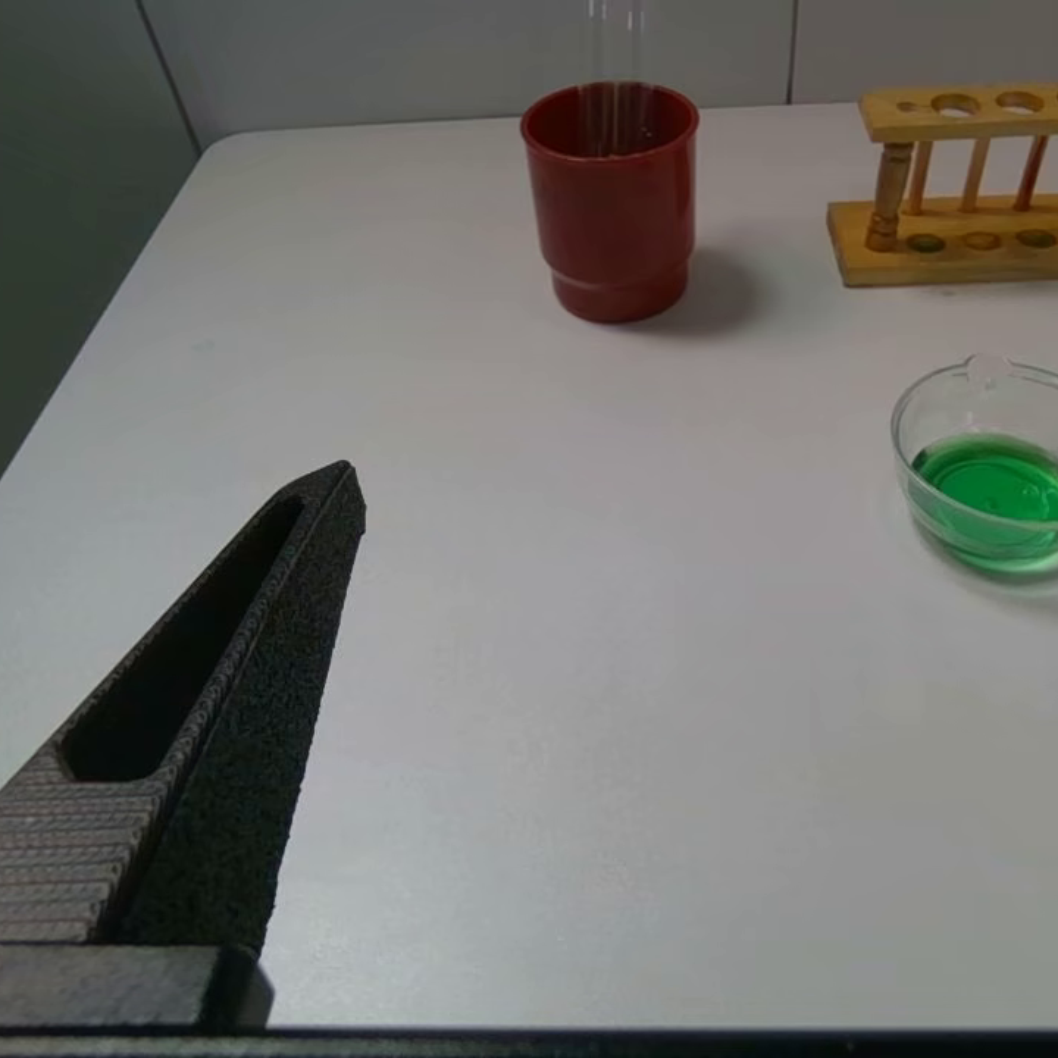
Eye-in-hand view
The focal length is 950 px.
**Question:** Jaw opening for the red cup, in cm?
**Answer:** 7.3 cm

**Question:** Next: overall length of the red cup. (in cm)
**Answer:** 11.6 cm

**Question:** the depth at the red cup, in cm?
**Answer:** 42.0 cm

